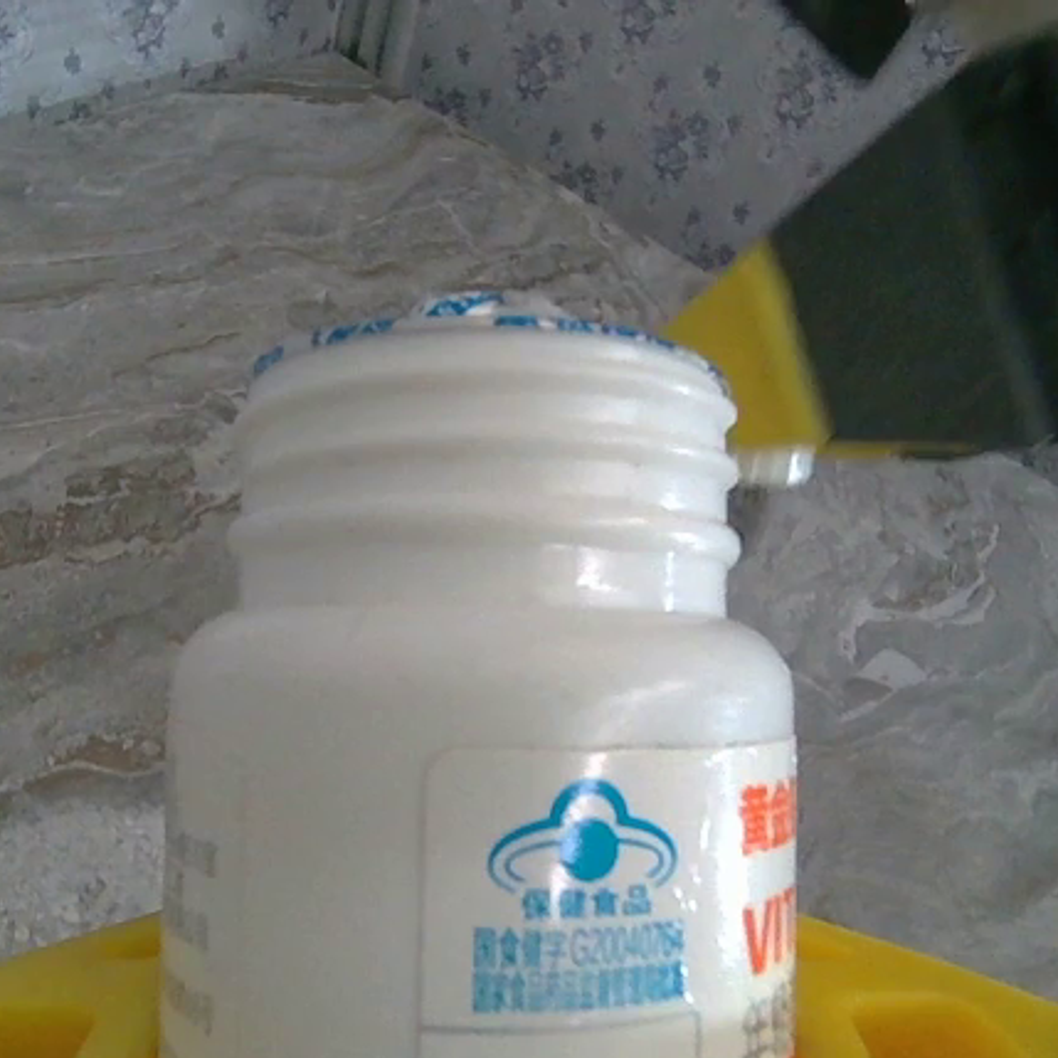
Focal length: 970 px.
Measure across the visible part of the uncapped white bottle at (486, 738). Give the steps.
True size ≈ 4.1 cm
Opposite edges: (168, 738), (795, 738)
Size in pixels = 795 - 168 = 627 px
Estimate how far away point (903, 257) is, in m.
0.15
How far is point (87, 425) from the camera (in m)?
0.38
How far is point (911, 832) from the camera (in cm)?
36.4
